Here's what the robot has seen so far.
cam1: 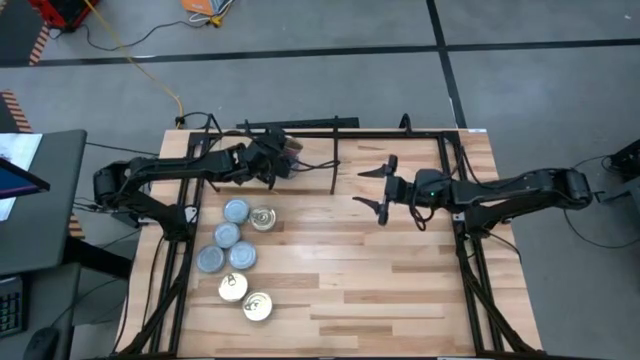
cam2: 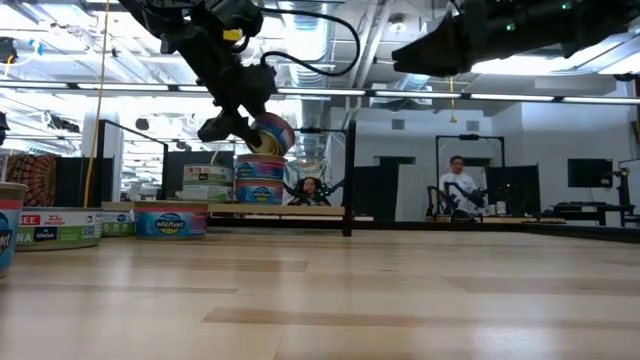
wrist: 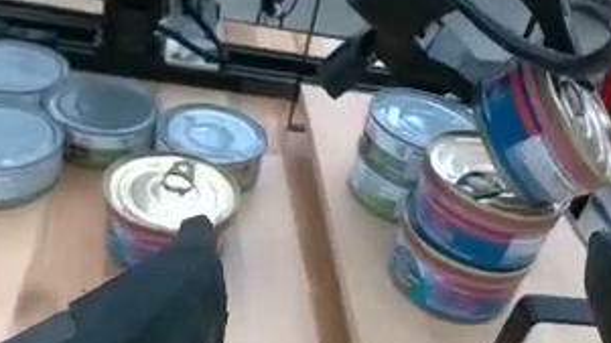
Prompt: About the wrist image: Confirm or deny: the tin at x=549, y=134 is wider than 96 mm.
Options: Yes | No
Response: No

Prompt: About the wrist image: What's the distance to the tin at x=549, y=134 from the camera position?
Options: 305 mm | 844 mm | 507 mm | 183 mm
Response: 305 mm

